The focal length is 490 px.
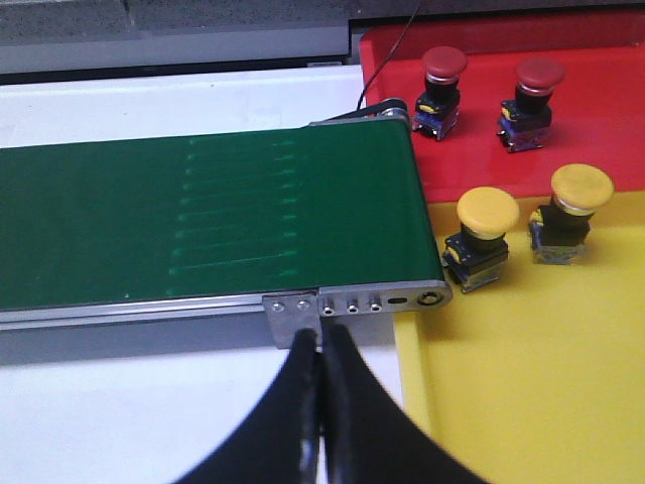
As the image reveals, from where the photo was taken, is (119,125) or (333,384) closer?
(333,384)

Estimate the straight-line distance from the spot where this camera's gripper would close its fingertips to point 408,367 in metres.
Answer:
0.202

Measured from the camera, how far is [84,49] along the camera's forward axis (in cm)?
54.4

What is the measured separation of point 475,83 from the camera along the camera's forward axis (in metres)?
0.518

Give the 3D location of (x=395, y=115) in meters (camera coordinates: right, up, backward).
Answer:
(0.060, 0.090, -0.390)

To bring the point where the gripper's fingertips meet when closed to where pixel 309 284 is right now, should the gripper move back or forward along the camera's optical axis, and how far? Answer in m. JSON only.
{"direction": "forward", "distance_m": 0.181}

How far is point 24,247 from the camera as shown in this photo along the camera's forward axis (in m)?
0.329

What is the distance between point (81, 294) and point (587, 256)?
356 mm

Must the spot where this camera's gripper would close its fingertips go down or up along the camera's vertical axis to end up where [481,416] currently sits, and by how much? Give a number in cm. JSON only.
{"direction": "down", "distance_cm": 8.4}

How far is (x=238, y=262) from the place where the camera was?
0.311 meters

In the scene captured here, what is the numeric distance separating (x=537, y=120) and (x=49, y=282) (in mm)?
388

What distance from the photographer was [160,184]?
358mm

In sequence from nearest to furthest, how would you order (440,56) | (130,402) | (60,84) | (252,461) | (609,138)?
(252,461) < (130,402) < (440,56) < (609,138) < (60,84)

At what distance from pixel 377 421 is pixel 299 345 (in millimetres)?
30

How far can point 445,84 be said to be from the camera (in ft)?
1.370

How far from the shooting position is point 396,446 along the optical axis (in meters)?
0.068

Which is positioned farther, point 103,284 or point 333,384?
point 103,284

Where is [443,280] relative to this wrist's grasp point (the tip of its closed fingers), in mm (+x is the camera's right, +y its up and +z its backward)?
(71, 2, -179)

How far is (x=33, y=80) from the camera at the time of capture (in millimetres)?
573

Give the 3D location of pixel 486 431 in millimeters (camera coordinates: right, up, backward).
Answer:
(102, -123, -306)

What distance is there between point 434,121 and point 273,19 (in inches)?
7.84

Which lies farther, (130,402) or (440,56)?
(440,56)

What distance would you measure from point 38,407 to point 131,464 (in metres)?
0.081

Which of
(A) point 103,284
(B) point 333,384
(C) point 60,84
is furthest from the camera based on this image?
(C) point 60,84

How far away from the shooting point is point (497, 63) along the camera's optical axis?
0.538 meters

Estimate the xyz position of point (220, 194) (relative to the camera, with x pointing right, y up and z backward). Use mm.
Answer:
(-69, 25, -349)

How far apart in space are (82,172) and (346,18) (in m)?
0.302
